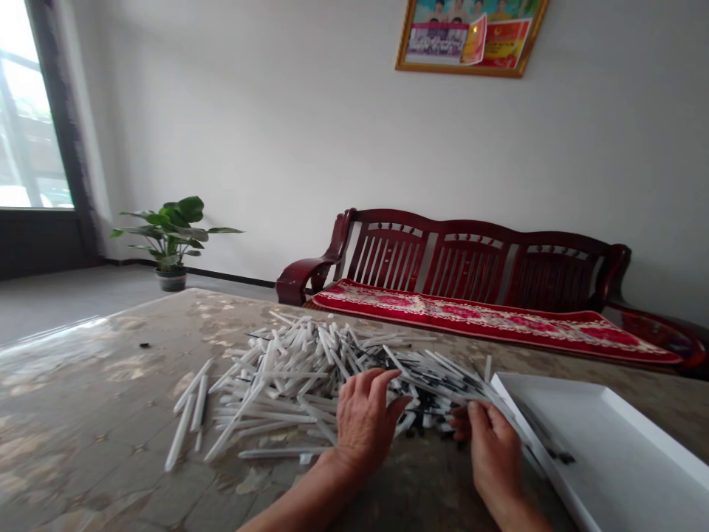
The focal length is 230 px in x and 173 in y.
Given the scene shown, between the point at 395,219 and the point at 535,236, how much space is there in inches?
34.04

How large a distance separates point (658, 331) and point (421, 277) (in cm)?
114.4

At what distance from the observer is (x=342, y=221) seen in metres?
1.45

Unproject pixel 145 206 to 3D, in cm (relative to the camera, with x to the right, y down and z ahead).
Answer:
(-154.1, -59.8, 193.4)

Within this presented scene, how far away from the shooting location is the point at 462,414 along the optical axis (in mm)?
338

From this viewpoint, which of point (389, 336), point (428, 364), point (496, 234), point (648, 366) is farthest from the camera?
point (496, 234)

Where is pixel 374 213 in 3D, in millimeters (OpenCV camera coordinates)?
(129, -434, 1427)

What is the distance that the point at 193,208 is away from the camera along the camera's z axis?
1.61 metres

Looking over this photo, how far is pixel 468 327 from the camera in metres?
0.95

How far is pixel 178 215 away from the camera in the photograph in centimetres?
175.0

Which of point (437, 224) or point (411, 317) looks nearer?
point (411, 317)

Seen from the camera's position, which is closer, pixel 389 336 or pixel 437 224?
pixel 389 336

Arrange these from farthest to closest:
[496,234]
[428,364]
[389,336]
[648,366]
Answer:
1. [496,234]
2. [648,366]
3. [389,336]
4. [428,364]

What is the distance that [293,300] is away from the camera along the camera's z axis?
1033mm

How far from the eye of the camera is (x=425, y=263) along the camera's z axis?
1426mm

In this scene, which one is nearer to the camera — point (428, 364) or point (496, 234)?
point (428, 364)

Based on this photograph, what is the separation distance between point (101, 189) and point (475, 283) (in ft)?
9.36

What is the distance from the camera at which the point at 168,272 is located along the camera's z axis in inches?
72.26

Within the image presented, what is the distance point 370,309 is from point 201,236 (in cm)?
126.1

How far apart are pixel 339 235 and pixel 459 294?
91.1 centimetres

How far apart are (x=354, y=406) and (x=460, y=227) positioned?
137.2 centimetres

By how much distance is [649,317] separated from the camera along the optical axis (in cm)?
93.4

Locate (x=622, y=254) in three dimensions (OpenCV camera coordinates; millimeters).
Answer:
(1535, -87, 1152)
